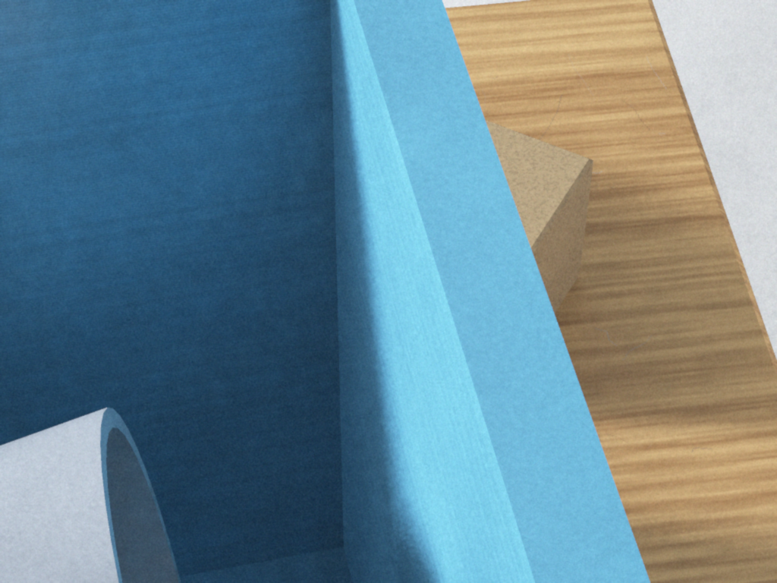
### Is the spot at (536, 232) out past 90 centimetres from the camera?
No.

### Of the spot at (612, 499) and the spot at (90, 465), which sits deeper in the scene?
The spot at (90, 465) is farther.

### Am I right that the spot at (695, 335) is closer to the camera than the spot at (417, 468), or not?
No.

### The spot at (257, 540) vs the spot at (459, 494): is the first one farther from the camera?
Yes.

